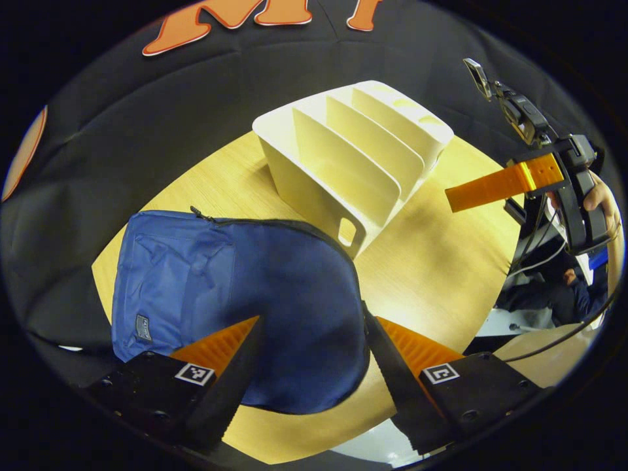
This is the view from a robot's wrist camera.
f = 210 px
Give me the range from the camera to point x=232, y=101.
It's about 38.2 centimeters away.
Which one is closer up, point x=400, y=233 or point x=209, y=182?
It's point x=400, y=233.
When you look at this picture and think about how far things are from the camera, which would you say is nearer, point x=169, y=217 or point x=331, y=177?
Point x=169, y=217.
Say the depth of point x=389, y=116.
36.4 centimeters from the camera.
